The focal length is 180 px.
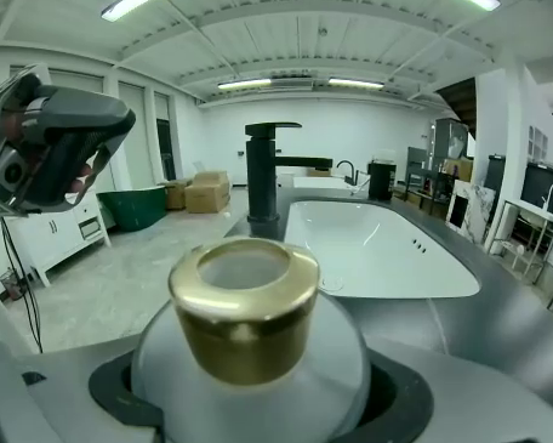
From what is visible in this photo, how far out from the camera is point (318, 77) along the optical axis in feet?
12.599

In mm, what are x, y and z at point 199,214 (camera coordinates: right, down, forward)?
(-1414, -151, 3195)

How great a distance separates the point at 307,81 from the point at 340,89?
986mm

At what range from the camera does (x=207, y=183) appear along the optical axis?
3.275 m

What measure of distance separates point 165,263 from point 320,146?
15.962 feet

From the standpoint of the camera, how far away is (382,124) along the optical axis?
462.4 centimetres

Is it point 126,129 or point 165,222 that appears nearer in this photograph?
point 126,129

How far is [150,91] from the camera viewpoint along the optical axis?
110.42 inches

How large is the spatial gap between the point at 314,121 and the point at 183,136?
3487mm

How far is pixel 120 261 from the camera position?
1551 millimetres

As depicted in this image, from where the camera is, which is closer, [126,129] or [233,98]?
[126,129]

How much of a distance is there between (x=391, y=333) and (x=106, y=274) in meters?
2.163

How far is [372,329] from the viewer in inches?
5.03

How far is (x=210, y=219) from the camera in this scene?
293.5 centimetres

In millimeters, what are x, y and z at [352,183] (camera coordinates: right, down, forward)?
(944, -473, 2233)

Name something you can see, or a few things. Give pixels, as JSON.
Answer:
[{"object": "gold cap", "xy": [241, 310]}, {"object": "frosted white bottle", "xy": [246, 395]}]

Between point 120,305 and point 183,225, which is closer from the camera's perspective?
point 120,305

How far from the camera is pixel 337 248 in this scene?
1.426ft
